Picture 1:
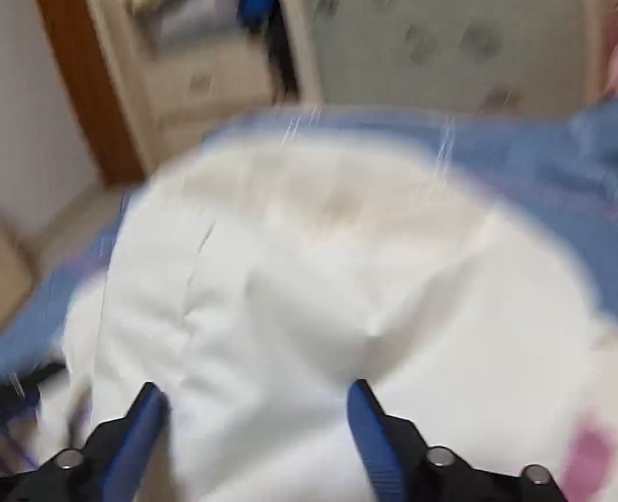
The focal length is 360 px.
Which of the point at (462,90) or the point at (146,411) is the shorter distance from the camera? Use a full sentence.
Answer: Of the point at (462,90) and the point at (146,411), the one in front from the camera's view is the point at (146,411).
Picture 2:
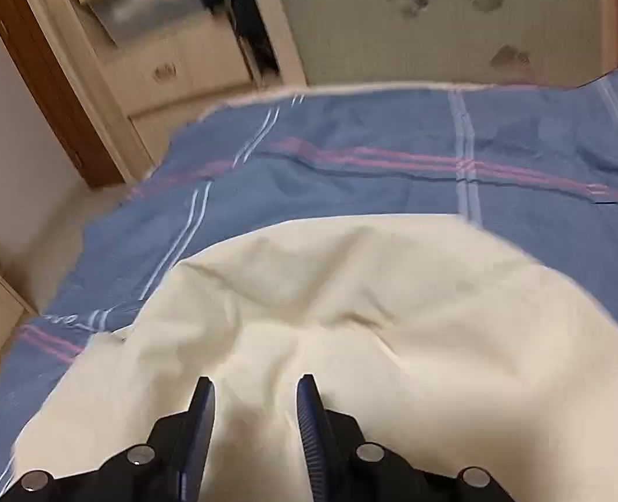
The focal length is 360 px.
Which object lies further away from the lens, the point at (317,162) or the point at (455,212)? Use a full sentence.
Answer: Comparing the point at (317,162) with the point at (455,212), the object at greater depth is the point at (317,162).
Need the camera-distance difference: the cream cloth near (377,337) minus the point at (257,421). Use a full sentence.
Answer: Behind the point at (257,421), at a greater camera distance, sits the cream cloth near (377,337), by 2.4cm.
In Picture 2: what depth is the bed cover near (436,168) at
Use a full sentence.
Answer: The camera sees the bed cover near (436,168) at a depth of 39.4cm.
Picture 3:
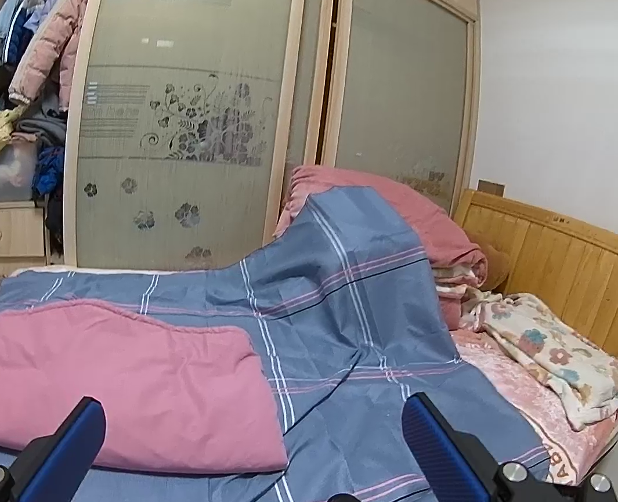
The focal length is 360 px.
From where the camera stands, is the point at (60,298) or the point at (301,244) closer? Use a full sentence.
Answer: Of the point at (301,244) and the point at (60,298), the one nearer the lens is the point at (60,298).
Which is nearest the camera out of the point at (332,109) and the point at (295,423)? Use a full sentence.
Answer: In this photo, of the point at (332,109) and the point at (295,423), the one closer to the camera is the point at (295,423).
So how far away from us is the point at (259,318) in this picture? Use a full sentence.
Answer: In camera coordinates, the point at (259,318) has a depth of 96.6cm.
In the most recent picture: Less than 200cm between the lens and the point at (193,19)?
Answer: Yes.
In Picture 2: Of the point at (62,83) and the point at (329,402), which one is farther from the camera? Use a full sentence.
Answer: From the camera's viewpoint, the farther of the point at (329,402) and the point at (62,83) is the point at (62,83).
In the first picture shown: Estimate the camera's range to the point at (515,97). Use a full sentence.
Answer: The point at (515,97) lies at roughly 76.1cm from the camera.
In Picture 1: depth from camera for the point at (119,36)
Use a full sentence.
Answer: From where the picture was taken, the point at (119,36) is about 90.3cm away.
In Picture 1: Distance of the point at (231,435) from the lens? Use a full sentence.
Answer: The point at (231,435) sits 10.6cm from the camera.
